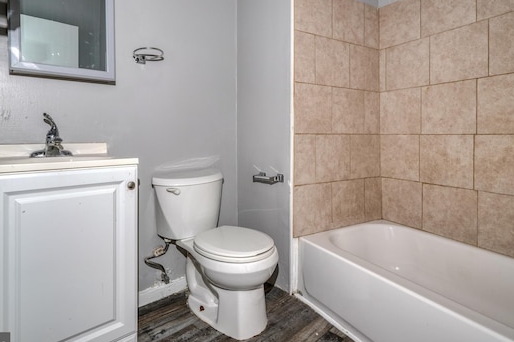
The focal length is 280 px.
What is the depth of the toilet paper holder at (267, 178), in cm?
172.5
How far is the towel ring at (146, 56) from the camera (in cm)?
160.7
